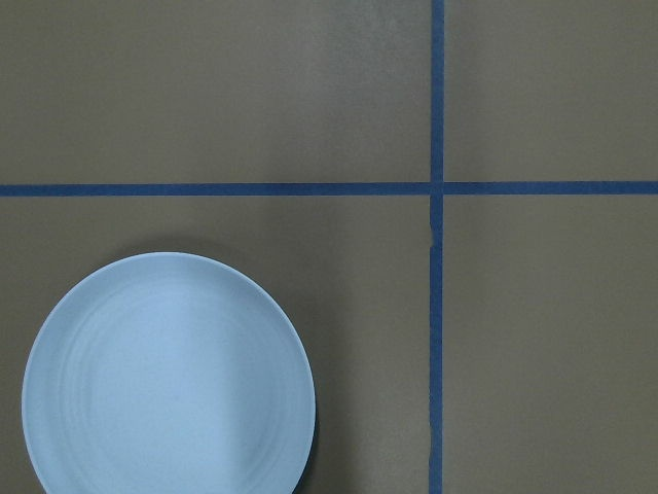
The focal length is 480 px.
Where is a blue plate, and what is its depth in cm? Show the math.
Location: (170, 375)
Endpoints: (25, 373), (311, 373)
Size in the image = 311 − 25 = 286 px
Physical size ≈ 22.6 cm
Distance from the camera = focal length × physical size / size in the image = 480 × 22.6 / 286 = 37.9 cm
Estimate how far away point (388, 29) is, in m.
0.385
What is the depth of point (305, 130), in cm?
38.6
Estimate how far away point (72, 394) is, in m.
0.382
